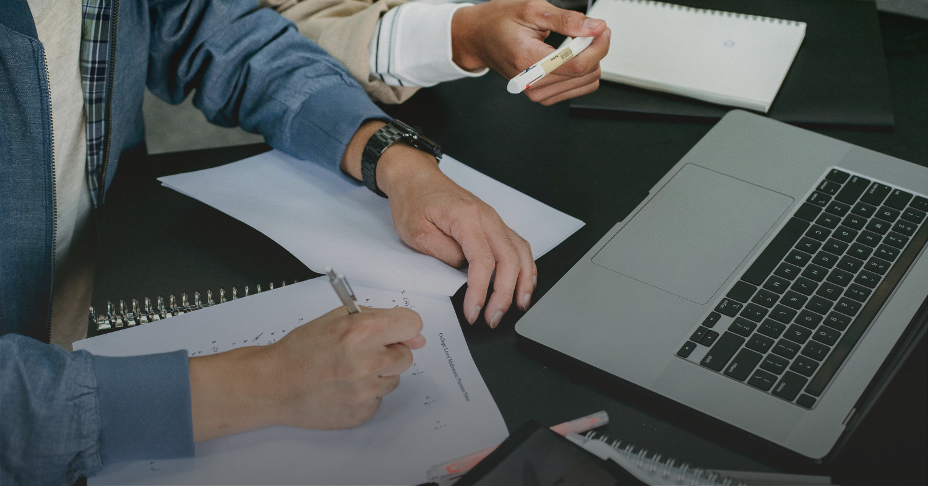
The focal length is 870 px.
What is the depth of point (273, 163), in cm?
77.3
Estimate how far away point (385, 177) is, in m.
0.717
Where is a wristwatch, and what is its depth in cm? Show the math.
Location: (385, 143)
Edge pixels: (361, 167), (419, 133)
Span in the image = sqrt((419 - 361)**2 + (167 - 133)**2) = 67 px
Real span ~ 5.7 cm
Distance from the camera = focal length * real span / span in the image = 870 * 5.7 / 67 = 74.0 cm
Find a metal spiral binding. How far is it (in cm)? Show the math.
Location: (159, 309)
Edge pixels: (89, 322), (304, 279)
Span in the image = sqrt((304 - 89)**2 + (322 - 279)**2) = 219 px
Real span ~ 15.6 cm
Distance from the camera = focal length * real span / span in the image = 870 * 15.6 / 219 = 62.0 cm
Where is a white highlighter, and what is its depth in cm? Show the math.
Location: (547, 64)
Edge pixels: (506, 90), (592, 37)
Span in the image = sqrt((592 - 506)**2 + (90 - 37)**2) = 101 px
Real span ~ 8.2 cm
Distance from the camera = focal length * real span / span in the image = 870 * 8.2 / 101 = 70.6 cm
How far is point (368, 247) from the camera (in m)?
0.671
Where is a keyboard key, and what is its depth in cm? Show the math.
Location: (775, 251)
Edge pixels: (748, 282), (802, 220)
Span in the image = sqrt((802 - 748)**2 + (282 - 220)**2) = 82 px
Real span ~ 5.9 cm
Distance from the camera = focal length * real span / span in the image = 870 * 5.9 / 82 = 62.6 cm
